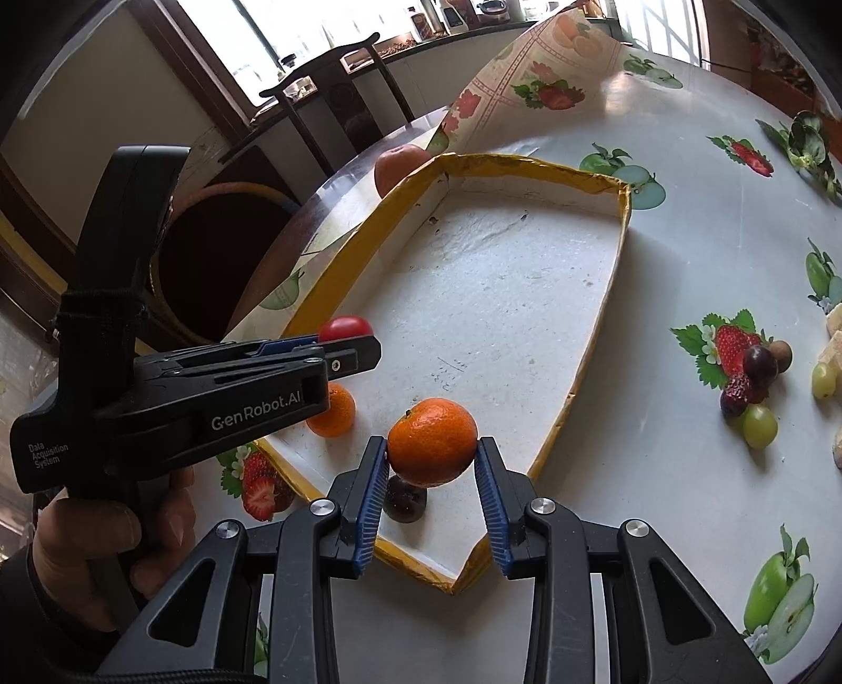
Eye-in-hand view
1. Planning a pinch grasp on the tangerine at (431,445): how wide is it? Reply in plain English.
Approximately 0.034m.
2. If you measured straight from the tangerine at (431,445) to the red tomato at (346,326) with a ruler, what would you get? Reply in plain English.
About 0.097m.
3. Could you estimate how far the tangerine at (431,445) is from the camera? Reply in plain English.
Around 0.109m.
